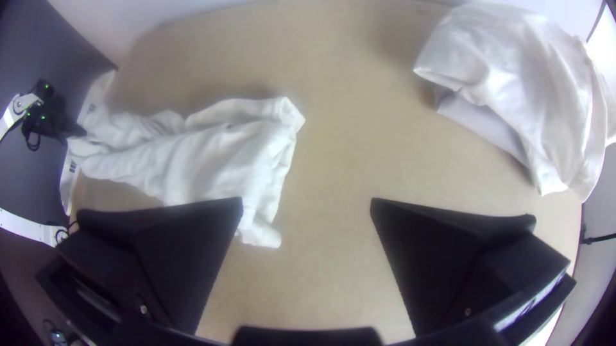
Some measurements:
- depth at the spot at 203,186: 17.3 centimeters
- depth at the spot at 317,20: 33.6 centimeters
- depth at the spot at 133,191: 30.7 centimeters
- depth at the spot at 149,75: 42.7 centimeters
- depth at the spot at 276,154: 22.4 centimeters
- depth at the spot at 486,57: 15.0 centimeters
